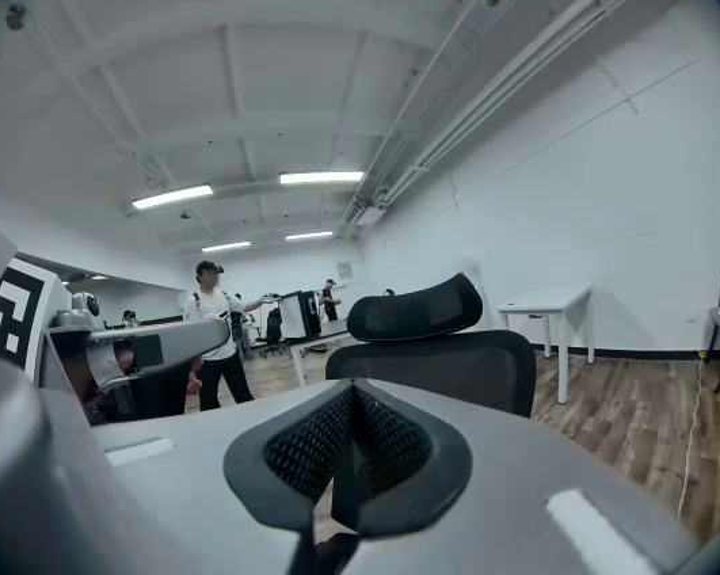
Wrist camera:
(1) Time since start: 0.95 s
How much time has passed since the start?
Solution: 0.95 s
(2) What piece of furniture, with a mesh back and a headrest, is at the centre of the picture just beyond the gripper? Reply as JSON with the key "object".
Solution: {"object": "office chair"}
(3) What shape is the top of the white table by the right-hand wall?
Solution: Rectangular
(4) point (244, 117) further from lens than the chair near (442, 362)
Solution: Yes.
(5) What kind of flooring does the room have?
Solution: The room has a wood-look plank floor.
